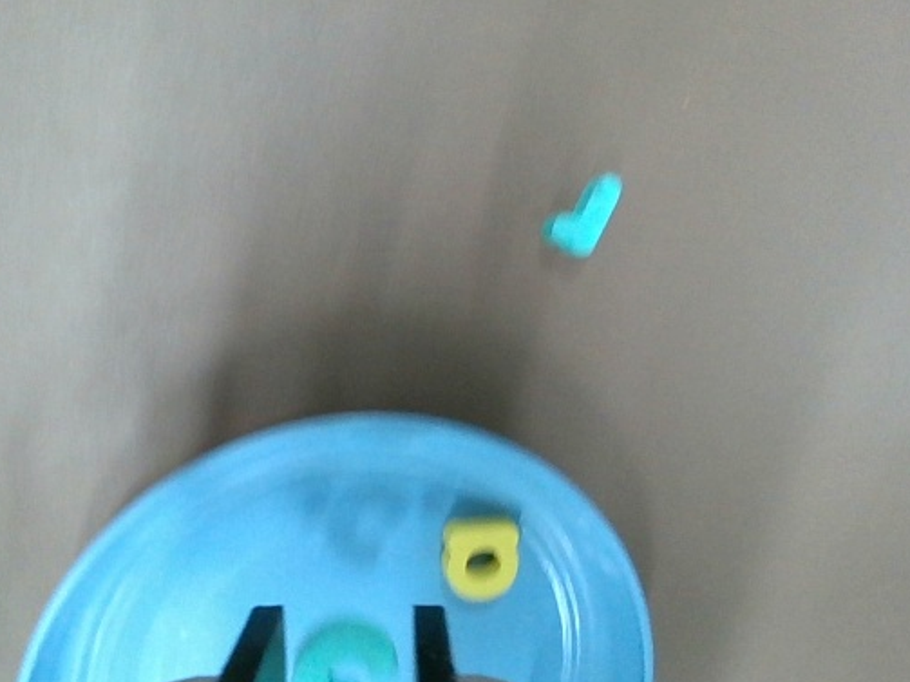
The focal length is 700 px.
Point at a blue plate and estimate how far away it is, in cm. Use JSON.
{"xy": [315, 516], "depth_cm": 22.0}
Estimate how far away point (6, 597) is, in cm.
21.0
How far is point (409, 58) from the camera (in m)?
0.205
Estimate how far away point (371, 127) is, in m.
0.207
